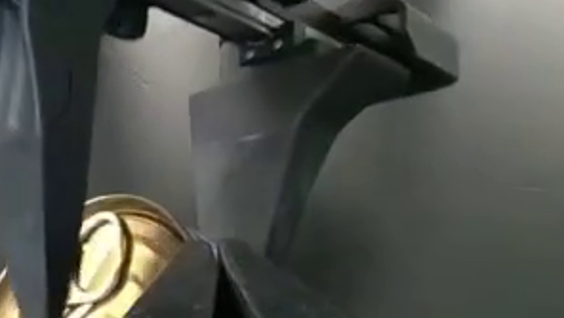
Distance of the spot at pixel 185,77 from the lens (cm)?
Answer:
27.4 cm
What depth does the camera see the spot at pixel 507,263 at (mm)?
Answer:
215 mm
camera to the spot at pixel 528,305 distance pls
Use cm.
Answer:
20.4 cm
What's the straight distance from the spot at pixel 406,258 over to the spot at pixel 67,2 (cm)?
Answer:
14.6 cm
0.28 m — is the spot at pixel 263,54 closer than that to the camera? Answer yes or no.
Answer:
Yes
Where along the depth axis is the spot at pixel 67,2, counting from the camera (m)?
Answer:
0.104 m
